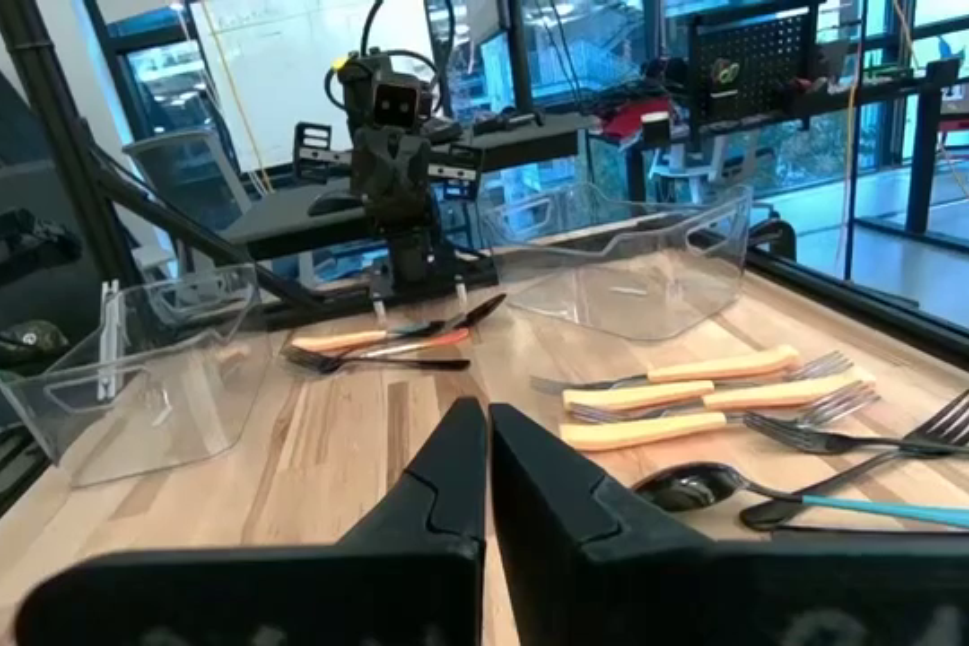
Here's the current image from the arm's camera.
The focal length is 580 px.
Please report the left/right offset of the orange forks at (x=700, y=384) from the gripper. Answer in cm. right: 18.1 cm
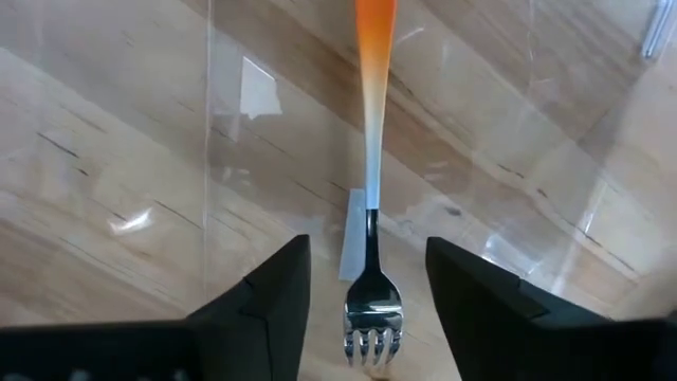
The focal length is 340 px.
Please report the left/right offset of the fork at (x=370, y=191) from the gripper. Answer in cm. left: 0.2 cm
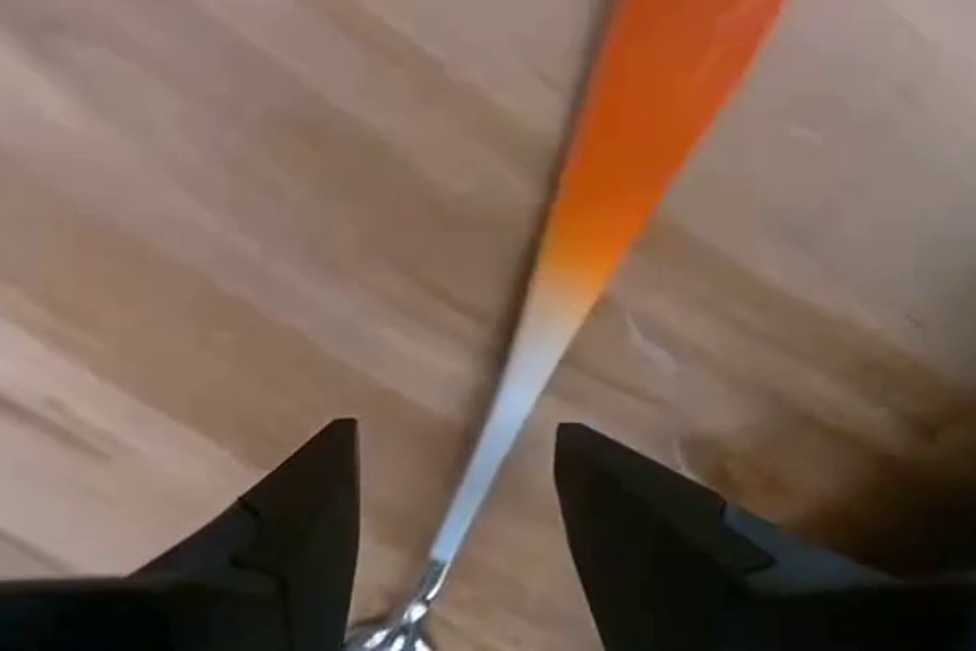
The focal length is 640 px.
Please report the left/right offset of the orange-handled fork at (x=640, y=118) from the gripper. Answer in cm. right: 2.2 cm
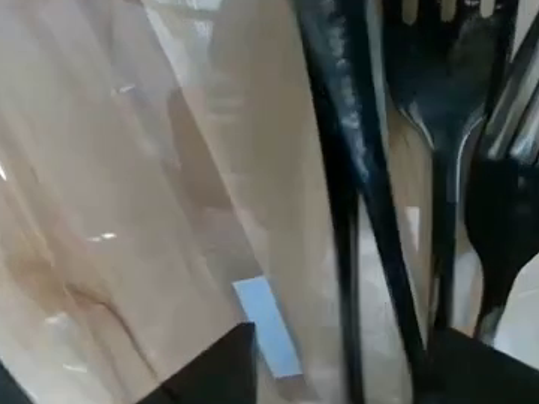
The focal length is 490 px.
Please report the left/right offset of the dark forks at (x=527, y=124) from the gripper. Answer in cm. right: 3.1 cm
